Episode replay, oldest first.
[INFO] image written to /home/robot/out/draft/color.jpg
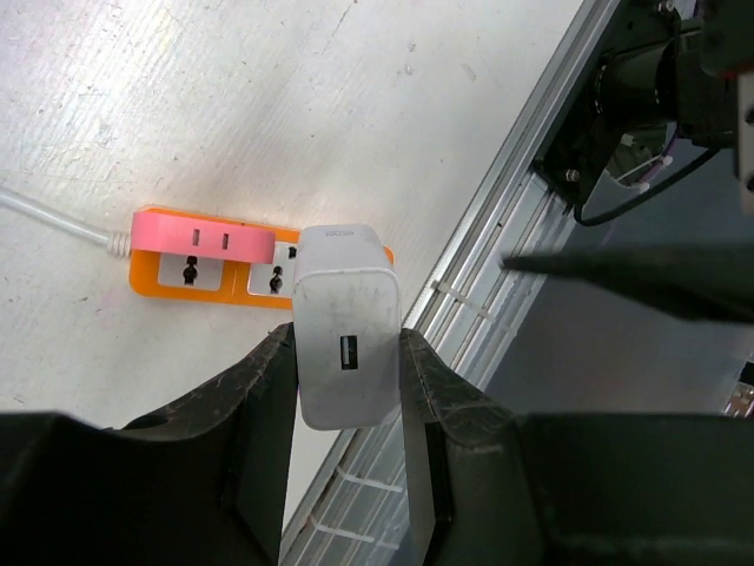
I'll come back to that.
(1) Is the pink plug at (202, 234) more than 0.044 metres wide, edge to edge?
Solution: no
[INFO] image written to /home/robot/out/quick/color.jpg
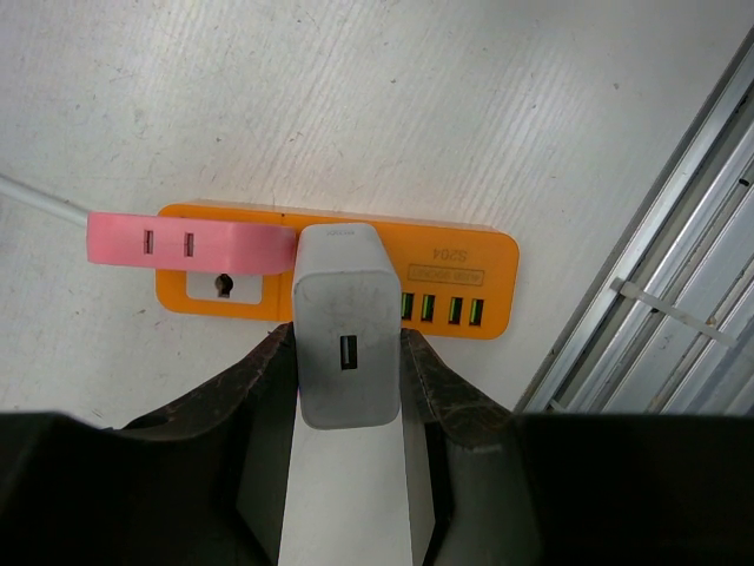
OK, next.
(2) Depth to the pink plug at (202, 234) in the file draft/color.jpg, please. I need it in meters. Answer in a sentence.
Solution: Its depth is about 0.205 metres.
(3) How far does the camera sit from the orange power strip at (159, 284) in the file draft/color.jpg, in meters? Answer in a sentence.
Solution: It's about 0.253 metres away.
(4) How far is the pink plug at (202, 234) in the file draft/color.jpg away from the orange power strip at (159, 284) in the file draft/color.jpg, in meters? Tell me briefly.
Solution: ~0.067 metres
